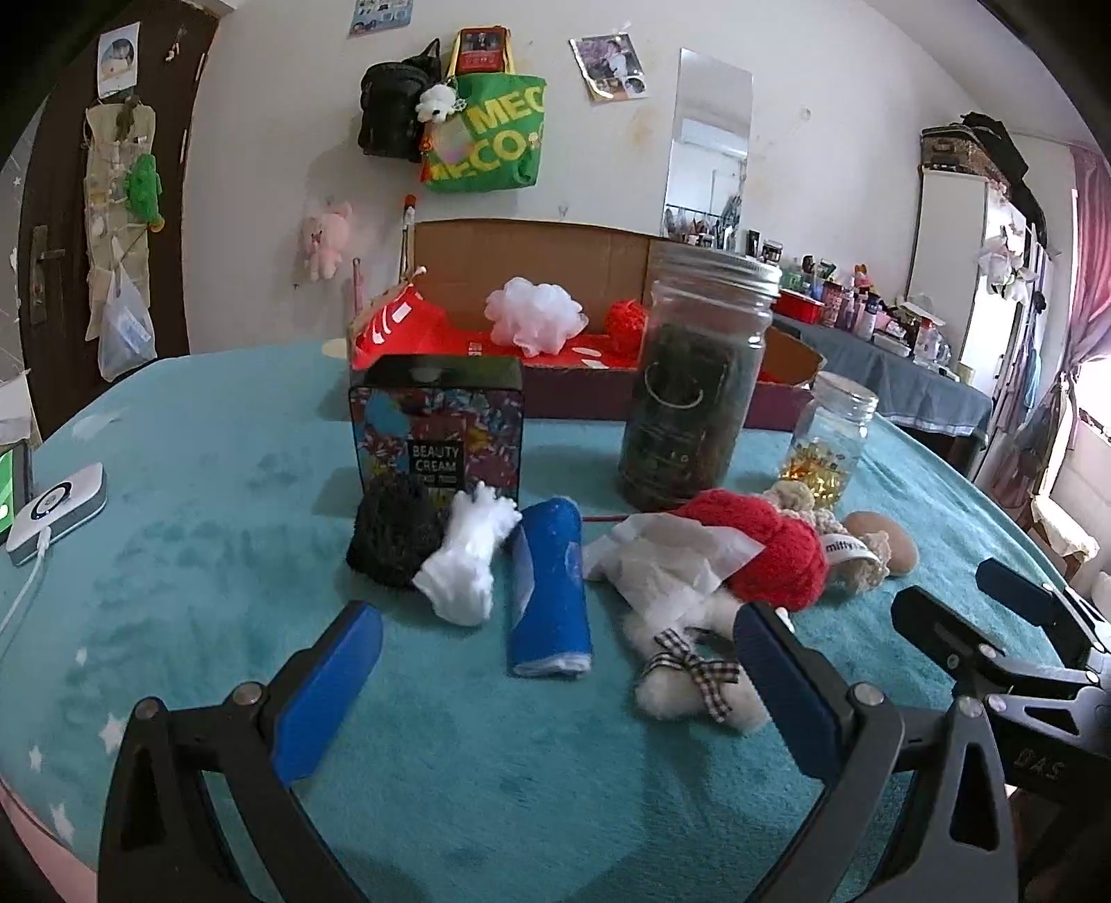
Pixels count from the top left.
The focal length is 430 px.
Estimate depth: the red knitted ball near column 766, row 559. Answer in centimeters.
14.6cm
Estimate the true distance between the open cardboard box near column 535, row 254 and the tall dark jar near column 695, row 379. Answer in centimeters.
36.8cm
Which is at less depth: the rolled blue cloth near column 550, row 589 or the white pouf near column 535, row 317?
The rolled blue cloth
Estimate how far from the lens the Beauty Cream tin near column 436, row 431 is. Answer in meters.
0.158m
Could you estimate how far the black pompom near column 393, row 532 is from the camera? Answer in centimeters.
13.0cm
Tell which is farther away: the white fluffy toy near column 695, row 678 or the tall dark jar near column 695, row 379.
The tall dark jar
